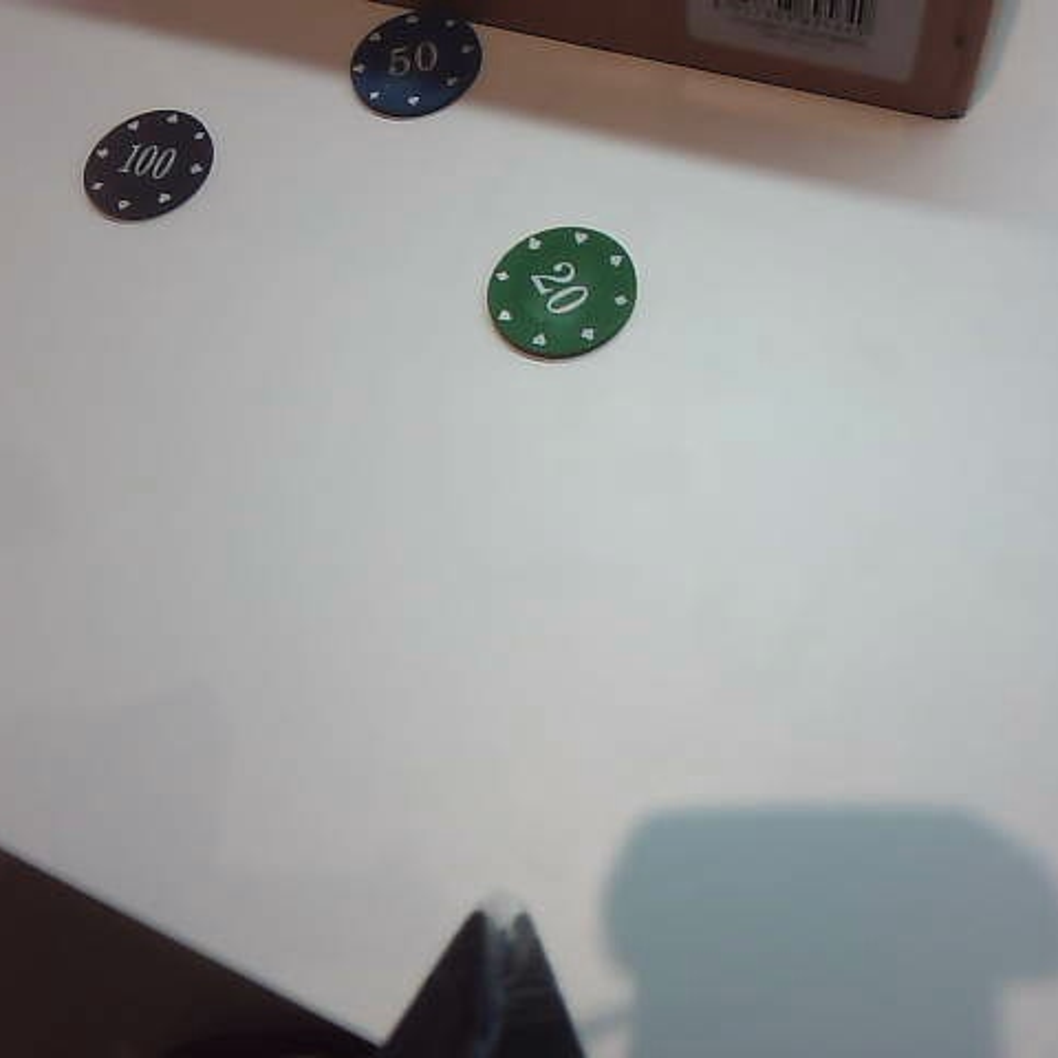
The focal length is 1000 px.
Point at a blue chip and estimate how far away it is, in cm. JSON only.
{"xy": [419, 60], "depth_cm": 29.6}
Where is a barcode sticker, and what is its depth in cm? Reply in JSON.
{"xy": [871, 38], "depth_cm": 25.0}
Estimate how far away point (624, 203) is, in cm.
26.8
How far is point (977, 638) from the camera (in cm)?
21.3
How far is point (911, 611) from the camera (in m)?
0.22
